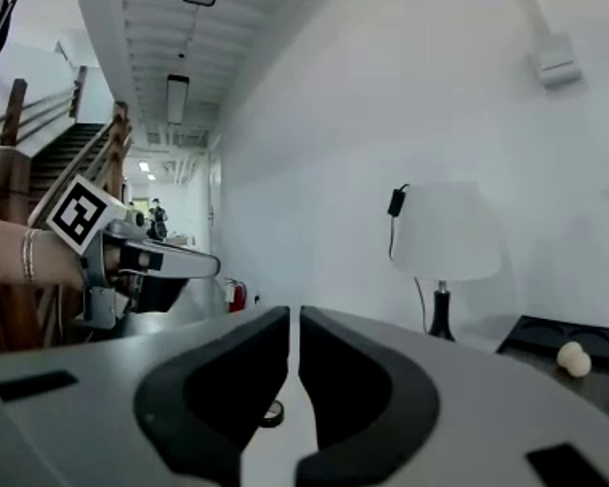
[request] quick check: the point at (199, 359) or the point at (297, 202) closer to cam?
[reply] the point at (199, 359)
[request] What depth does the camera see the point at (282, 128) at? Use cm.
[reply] around 133.6cm
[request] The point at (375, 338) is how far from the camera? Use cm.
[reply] around 8.6cm
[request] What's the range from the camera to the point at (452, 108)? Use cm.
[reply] around 49.5cm
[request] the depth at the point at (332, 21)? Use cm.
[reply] around 80.8cm
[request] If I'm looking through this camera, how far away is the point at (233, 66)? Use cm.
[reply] around 211.2cm
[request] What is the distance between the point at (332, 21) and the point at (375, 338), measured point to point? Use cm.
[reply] around 127.4cm
